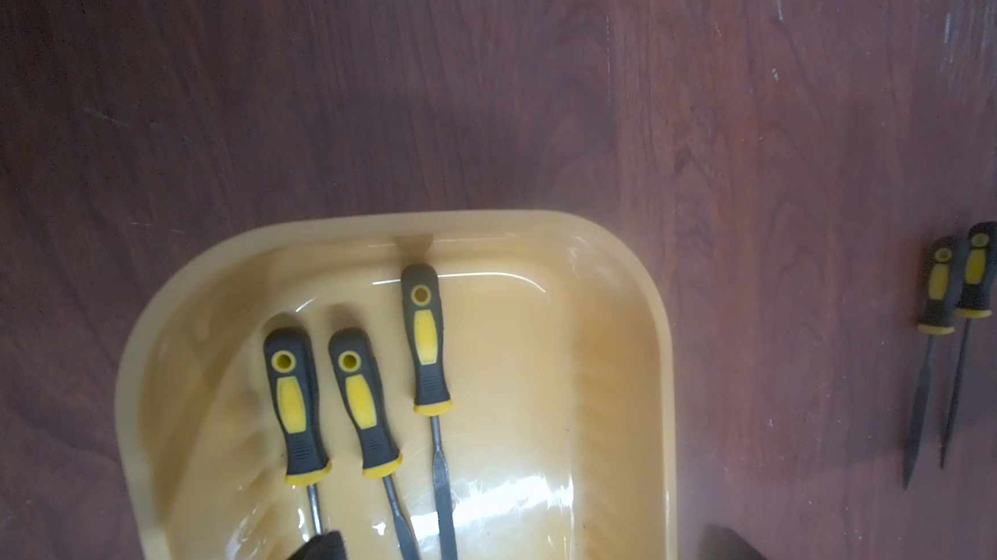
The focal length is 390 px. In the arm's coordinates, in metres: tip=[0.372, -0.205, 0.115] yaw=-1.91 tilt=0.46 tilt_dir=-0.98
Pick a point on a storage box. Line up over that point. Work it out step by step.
Storage box: at (663, 388)
Where the gripper would land: (467, 414)
Error right in the image ≈ 0.063 m
Error up in the image ≈ 0.025 m
Image right, in the arm's axes = (cos(yaw), sin(yaw)) = (cos(-1.91), sin(-1.91)) = (-0.333, -0.943)
Image up, in the arm's axes = (-sin(yaw), cos(yaw)) = (0.943, -0.333)
Move = error right × image right + error up × image up = 0.063 × (-0.333, -0.943) + 0.025 × (0.943, -0.333) = (0.003, -0.068) m
Target = tip + move = (0.372, -0.205) + (0.003, -0.068) = (0.375, -0.273) m
Length of the move = √(0.003² + (-0.068)²) = 0.068 m
Lined up already (within 0.02 m)? 0.068 ≥ 0.02, so no
